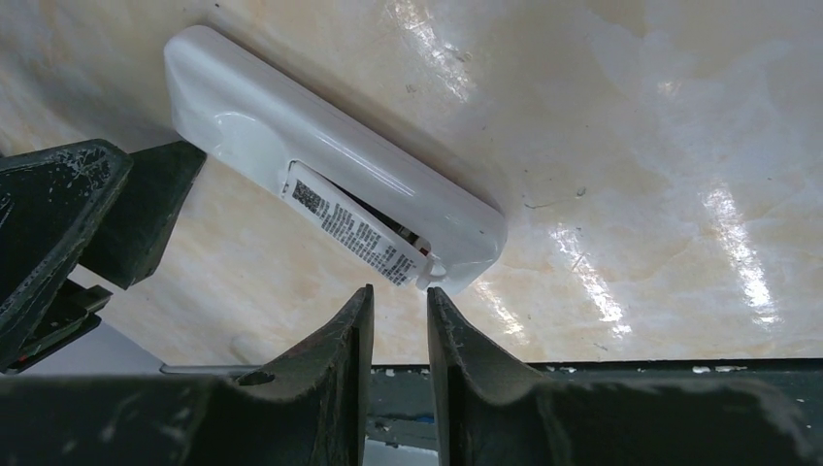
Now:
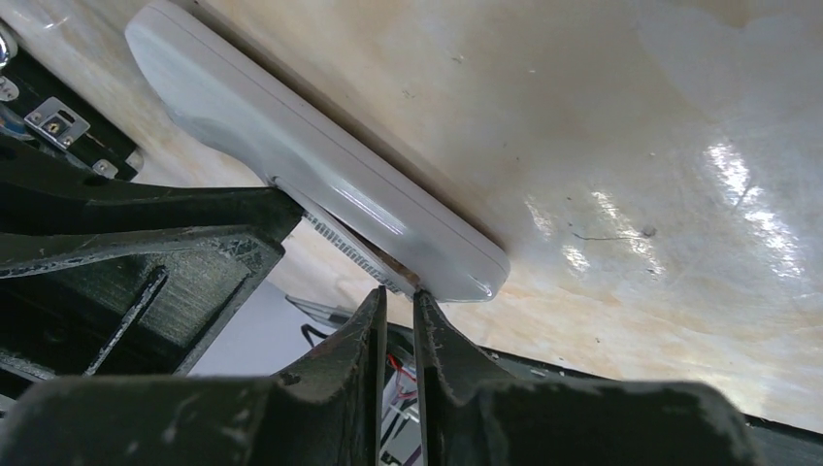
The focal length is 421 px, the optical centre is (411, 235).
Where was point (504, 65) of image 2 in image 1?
[497, 62]
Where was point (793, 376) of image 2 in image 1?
[669, 304]
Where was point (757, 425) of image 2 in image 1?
[647, 368]
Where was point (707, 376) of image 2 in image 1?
[614, 327]
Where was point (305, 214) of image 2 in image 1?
moved
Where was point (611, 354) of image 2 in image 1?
[540, 330]
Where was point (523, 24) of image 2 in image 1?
[516, 33]
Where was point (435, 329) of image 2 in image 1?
on the gripper
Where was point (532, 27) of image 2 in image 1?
[522, 35]
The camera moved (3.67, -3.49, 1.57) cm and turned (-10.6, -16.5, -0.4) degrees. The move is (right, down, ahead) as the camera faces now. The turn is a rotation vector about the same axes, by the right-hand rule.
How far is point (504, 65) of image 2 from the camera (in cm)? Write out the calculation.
Same point in image 1: (497, 62)
Lens distortion: small
Corrected for the turn = (497, 62) rotated by (10.6, 16.5, 0.4) degrees = (656, -65)
Parallax in x = 656 - 504 = 152 px
Pixels from centre = 656 - 411 = 245 px
Depth = (focal length * move right - pixels from centre * move ahead) / parallax = (421 * 3.67 - 245 * 1.57) / 152 = (1545.07 - 384.65) / 152 = 1160.42 / 152 = 7.6 cm
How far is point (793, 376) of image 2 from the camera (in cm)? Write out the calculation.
Same point in image 1: (669, 304)
Lens distortion: small
Corrected for the turn = (669, 304) rotated by (10.6, 16.5, 0.4) degrees = (871, 236)
Parallax in y = 236 - 376 = -140 px
Pixels from centre = 236 - 235 = 1 px
Depth = (focal length * move down - pixels from centre * move ahead) / parallax = (421 * (-3.49) - 1 * 1.57) / (-140) = (-1469.29 - 1.57) / (-140) = -1470.86 / (-140) = 10.5 cm
